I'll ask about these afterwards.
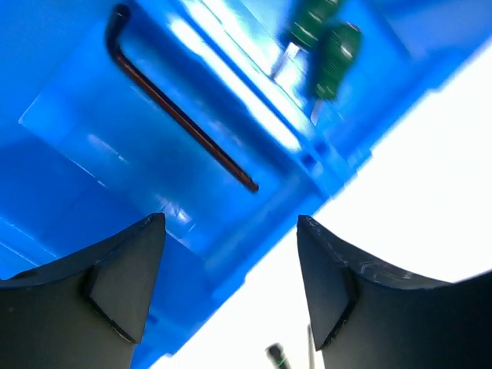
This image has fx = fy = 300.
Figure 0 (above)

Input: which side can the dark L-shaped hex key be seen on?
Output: left
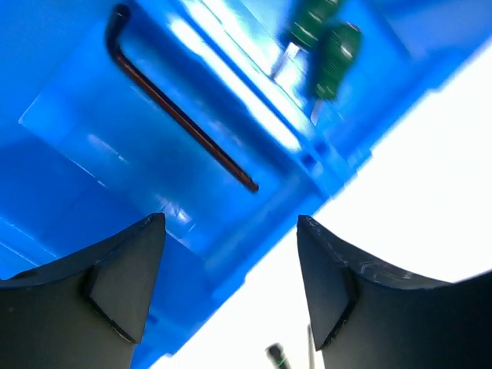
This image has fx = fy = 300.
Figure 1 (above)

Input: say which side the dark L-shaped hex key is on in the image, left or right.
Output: left
